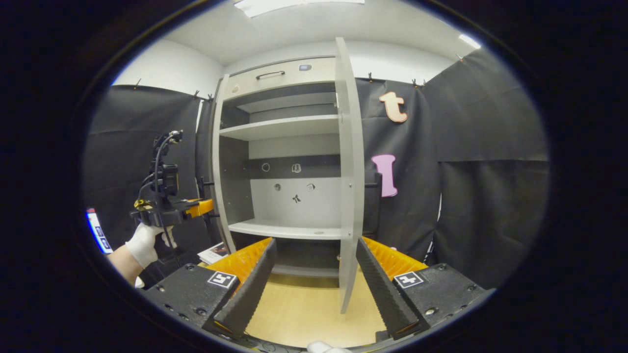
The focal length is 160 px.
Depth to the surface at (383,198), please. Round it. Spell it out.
one hundred centimetres

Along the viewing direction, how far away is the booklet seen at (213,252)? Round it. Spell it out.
sixty-six centimetres

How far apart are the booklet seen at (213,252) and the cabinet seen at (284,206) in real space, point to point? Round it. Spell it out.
fifty-four centimetres

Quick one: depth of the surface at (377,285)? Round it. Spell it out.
eight centimetres

